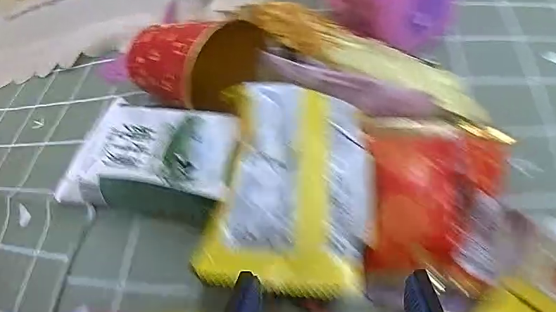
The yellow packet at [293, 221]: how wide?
around 64 mm
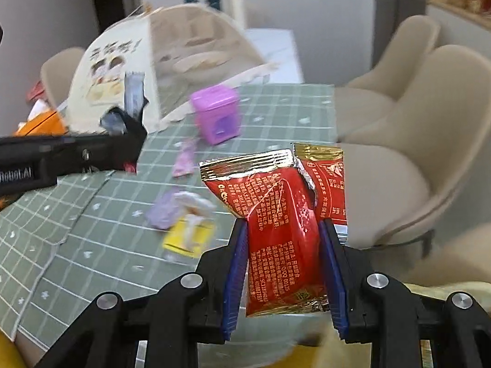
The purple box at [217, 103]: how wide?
around 84 mm
